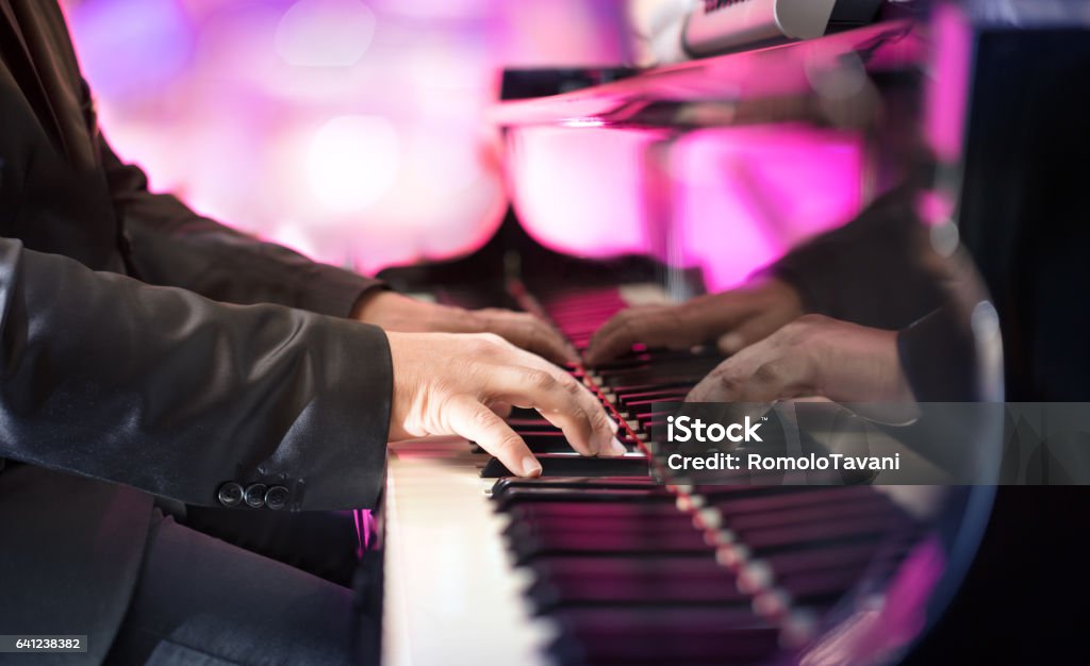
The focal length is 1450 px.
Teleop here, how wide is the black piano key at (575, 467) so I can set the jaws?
Roughly 0.011 meters
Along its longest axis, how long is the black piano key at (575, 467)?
Roughly 0.093 meters
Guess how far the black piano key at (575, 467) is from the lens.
Roughly 0.798 meters
